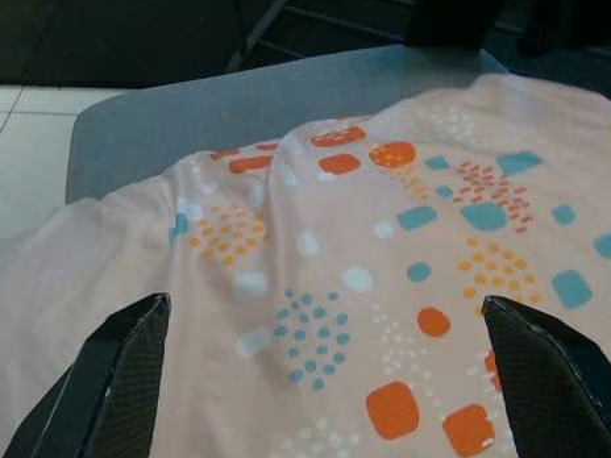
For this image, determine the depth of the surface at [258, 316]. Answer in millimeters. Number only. 309
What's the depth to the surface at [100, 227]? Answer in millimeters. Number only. 380
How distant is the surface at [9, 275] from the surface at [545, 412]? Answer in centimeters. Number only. 38.3
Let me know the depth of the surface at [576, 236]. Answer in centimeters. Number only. 34.1
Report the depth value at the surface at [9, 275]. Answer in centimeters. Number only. 37.4
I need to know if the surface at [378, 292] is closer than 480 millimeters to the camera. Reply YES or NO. YES
